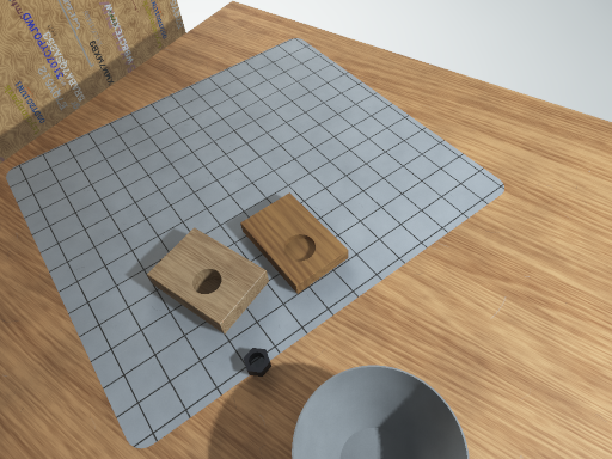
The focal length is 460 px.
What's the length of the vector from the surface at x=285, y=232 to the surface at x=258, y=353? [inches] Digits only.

4.6

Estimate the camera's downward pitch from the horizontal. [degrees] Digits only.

53

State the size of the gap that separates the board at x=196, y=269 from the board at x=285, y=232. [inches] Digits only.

0.5

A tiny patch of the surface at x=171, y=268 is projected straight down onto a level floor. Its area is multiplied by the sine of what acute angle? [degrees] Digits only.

90

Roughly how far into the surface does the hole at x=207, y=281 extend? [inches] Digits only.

0.7

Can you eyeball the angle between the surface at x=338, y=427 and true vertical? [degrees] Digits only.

36

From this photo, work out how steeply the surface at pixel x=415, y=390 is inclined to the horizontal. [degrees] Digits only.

64

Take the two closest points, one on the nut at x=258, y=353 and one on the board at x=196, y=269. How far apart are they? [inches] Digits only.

1.2

